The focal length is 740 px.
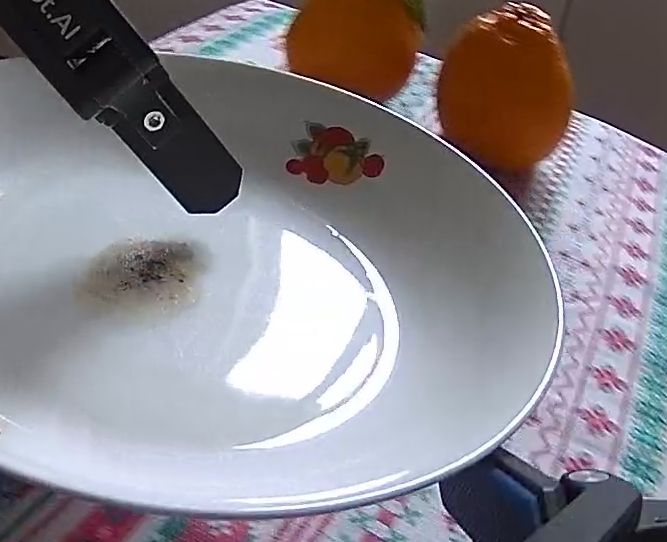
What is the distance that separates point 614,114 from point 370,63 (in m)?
0.73

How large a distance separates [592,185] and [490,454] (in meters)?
0.35

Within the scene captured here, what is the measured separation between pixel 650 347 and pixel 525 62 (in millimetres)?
159

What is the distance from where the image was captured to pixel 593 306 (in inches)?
13.39

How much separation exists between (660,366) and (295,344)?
0.22 m

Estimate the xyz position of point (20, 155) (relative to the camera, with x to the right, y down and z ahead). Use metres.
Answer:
(-0.080, -0.030, 0.178)

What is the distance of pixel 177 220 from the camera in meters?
0.18

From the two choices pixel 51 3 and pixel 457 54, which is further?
pixel 457 54

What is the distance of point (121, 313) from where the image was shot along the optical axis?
157mm

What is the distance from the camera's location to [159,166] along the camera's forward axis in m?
0.16

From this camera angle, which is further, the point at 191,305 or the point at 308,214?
the point at 308,214

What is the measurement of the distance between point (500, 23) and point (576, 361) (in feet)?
0.60

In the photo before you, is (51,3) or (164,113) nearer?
(51,3)

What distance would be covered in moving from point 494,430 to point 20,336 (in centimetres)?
9.5

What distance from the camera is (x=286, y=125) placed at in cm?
21.3

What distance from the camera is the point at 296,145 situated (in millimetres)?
211

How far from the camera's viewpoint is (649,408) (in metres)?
0.29

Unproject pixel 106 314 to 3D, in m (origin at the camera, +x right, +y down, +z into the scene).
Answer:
(-0.049, 0.010, 0.156)

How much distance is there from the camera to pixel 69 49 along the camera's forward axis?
0.422 feet

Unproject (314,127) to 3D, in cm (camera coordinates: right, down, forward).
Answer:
(-0.5, -4.1, 21.2)

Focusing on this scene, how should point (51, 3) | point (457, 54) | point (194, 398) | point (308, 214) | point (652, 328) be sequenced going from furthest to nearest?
point (457, 54) → point (652, 328) → point (308, 214) → point (194, 398) → point (51, 3)

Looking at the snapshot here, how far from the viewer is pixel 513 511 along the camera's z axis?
0.351ft

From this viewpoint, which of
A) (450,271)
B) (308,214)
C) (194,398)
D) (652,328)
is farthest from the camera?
(652,328)
